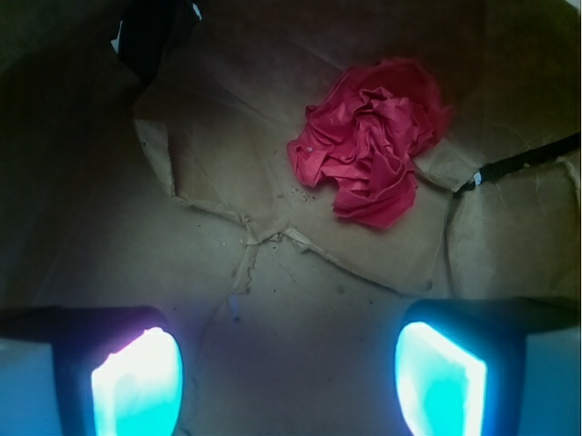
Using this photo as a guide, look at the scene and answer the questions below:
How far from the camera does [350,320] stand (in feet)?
0.428

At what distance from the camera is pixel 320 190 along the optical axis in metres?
0.141

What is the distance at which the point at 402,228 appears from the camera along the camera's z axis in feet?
0.473

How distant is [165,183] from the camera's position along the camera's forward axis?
11.1 centimetres

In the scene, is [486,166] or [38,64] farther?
[486,166]

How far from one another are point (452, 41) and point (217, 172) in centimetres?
10.3

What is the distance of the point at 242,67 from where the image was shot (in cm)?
13.5

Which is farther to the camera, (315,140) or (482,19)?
(315,140)

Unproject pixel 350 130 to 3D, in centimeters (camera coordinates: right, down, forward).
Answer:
(3.1, -3.9, 12.7)

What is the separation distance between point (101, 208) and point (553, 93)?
0.174 meters

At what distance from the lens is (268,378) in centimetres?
11.8

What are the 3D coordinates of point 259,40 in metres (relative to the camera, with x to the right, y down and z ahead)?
(-0.008, -0.081, 0.130)

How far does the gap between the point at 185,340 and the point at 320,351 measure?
0.056m

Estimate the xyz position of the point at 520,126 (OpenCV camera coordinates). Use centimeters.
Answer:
(9.5, -3.7, 11.0)

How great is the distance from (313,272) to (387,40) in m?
0.099

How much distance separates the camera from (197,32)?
126 millimetres

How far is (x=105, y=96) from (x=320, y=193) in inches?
4.09

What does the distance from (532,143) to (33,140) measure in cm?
19.1

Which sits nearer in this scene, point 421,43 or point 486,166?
point 421,43

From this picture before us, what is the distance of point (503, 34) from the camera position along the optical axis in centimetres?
9.1

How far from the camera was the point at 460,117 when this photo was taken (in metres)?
0.122
